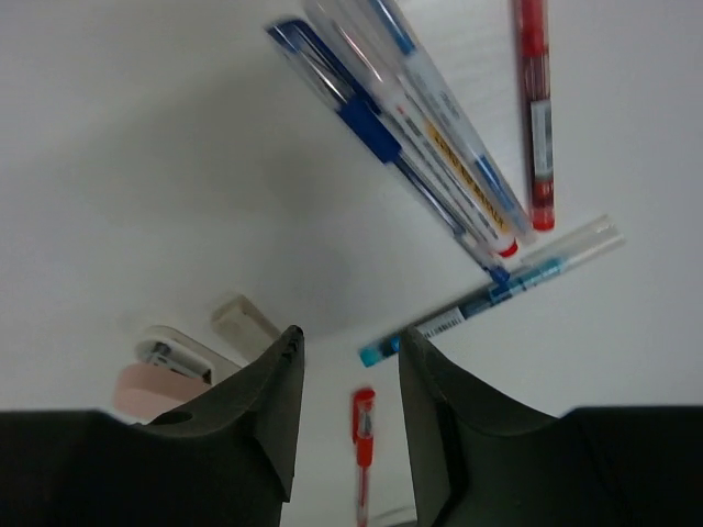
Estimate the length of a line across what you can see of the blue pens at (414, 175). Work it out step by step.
Real size ≈ 14.7 cm
Edges: (280, 22), (505, 280)
Size in the image = √((505 − 280)² + (280 − 22)²) = 342 px
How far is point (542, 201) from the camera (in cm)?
18.5
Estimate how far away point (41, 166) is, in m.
0.177
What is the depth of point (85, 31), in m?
0.152
